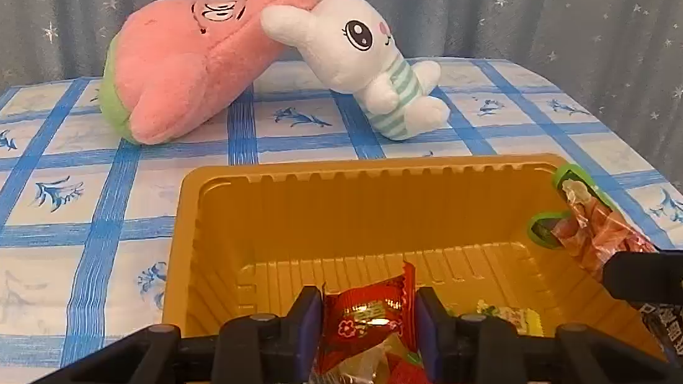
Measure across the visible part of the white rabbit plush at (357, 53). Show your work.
Real size ~ 15.7 cm
Edge pixels: (309, 11), (440, 126)
Size in pixels = sqrt((440 - 309)**2 + (126 - 11)**2) = 174 px
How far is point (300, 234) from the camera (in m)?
0.303
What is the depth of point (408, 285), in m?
0.151
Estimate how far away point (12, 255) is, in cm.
27.6
